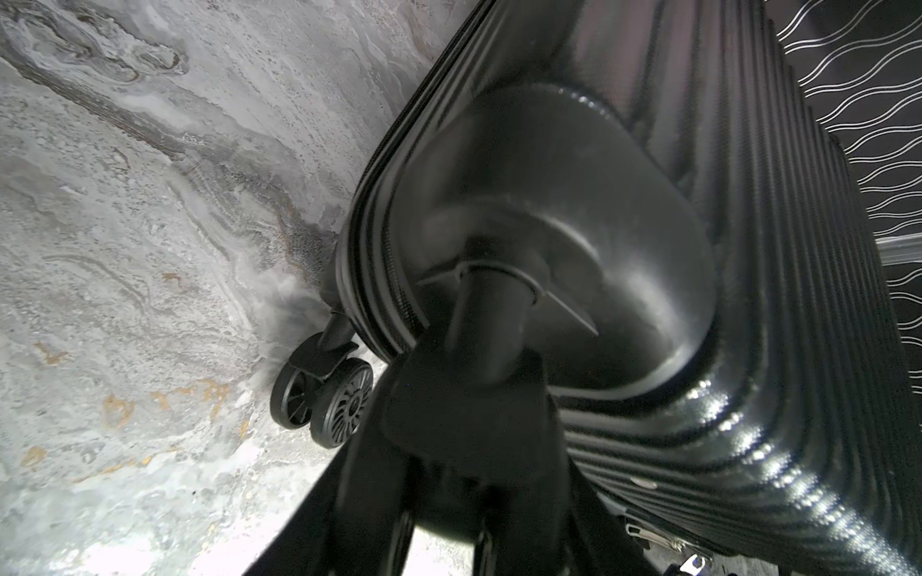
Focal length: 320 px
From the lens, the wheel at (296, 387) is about 20.9 cm away.
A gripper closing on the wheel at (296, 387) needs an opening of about 2.6 cm.
